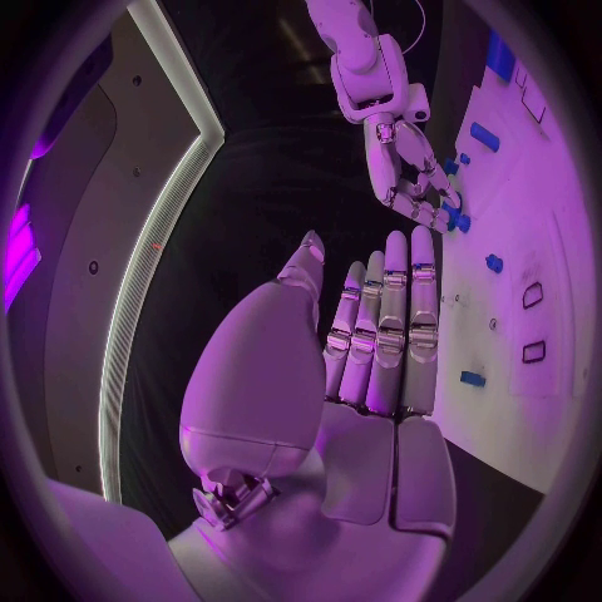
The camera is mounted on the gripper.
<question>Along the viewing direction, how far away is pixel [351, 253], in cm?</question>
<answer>Somewhere near 62.5 cm.</answer>
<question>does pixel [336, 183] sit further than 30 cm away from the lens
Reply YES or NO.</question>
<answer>YES.</answer>
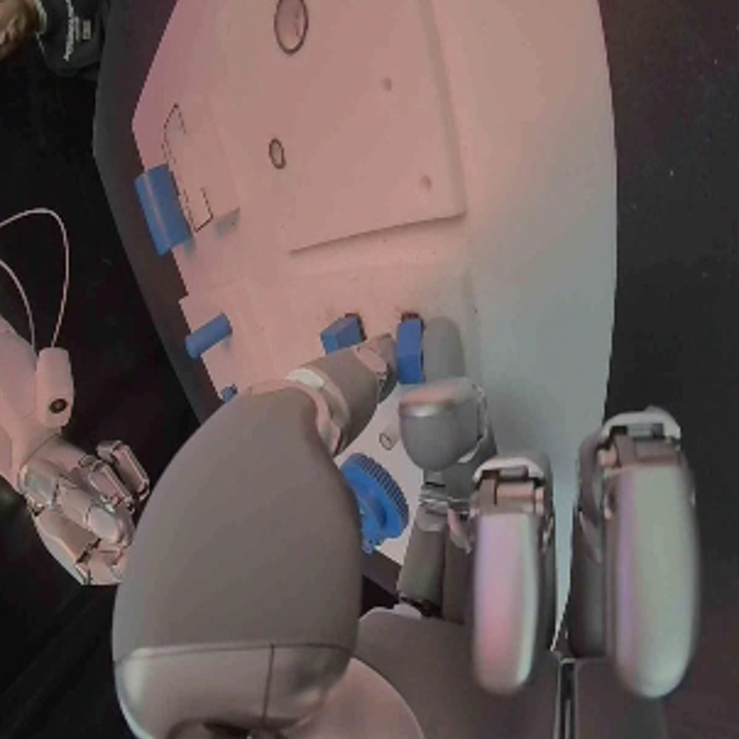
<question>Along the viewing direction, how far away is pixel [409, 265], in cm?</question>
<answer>Somewhere near 13.6 cm.</answer>
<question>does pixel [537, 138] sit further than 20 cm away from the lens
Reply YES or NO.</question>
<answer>NO.</answer>
